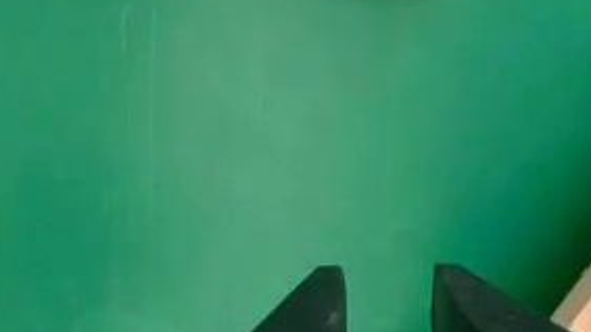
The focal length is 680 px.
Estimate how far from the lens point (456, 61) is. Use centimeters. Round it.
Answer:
~27cm.
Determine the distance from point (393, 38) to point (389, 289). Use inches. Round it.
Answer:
~4in.
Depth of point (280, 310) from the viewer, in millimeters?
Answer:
~88mm.
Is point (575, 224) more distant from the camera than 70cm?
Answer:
No.
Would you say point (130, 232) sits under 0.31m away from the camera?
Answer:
Yes.
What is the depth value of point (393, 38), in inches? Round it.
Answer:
~10in.
